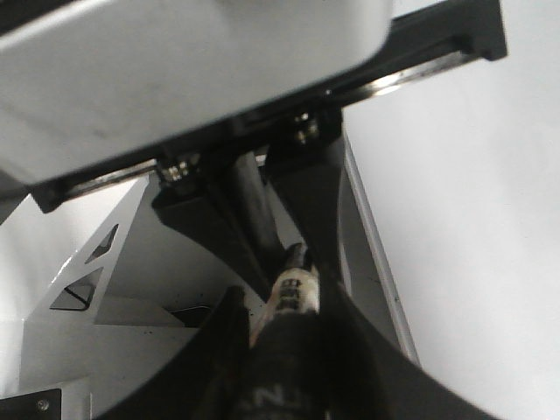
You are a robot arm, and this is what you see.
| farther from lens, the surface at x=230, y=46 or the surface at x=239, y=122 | The surface at x=239, y=122 |
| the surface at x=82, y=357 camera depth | 21.8 inches |
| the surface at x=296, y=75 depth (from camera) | 3.6 inches |
